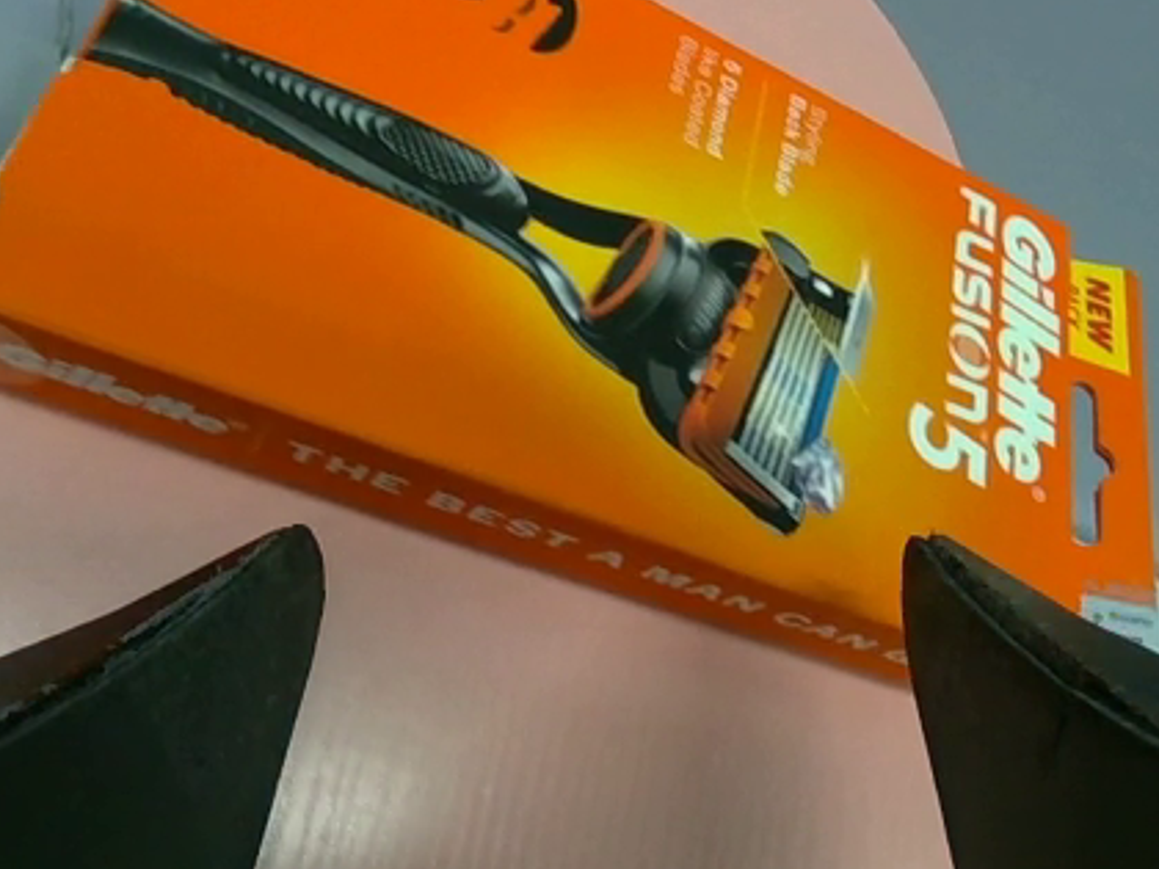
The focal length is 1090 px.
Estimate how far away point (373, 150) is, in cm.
14.8
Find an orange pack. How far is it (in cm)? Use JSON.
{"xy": [390, 213], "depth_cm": 14.6}
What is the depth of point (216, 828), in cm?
11.2
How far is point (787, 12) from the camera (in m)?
0.244
